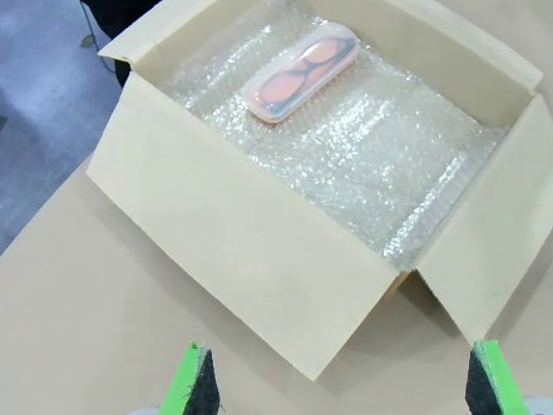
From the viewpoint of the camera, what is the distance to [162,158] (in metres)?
0.444

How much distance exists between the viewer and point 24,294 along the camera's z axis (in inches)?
18.54

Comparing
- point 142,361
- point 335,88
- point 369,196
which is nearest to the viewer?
point 142,361

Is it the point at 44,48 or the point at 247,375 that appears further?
the point at 44,48

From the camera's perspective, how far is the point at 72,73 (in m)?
1.757

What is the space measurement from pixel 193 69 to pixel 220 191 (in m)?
0.203

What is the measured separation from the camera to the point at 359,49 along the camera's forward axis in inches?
21.87

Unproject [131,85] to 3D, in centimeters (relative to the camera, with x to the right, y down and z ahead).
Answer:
(-15.7, -13.0, 45.9)

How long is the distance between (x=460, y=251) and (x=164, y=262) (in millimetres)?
299

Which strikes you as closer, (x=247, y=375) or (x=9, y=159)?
(x=247, y=375)

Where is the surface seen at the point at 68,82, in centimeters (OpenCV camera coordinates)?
(-88.4, -53.0, 173.9)

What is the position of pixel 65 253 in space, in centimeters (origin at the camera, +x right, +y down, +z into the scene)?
(-24.5, 5.1, 48.8)

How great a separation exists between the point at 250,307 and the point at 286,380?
0.083m

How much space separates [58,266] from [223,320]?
0.207m

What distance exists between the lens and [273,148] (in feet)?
1.673

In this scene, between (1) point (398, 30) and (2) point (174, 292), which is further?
(1) point (398, 30)

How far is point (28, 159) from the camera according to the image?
159.6cm

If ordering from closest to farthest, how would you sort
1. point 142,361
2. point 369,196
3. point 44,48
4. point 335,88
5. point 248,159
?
point 248,159
point 142,361
point 369,196
point 335,88
point 44,48

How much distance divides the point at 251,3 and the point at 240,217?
0.307 m

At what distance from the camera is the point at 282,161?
0.503 m

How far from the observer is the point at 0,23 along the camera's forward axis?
1964 mm

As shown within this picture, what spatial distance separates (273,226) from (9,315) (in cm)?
33.9

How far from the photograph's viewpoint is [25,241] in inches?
19.57
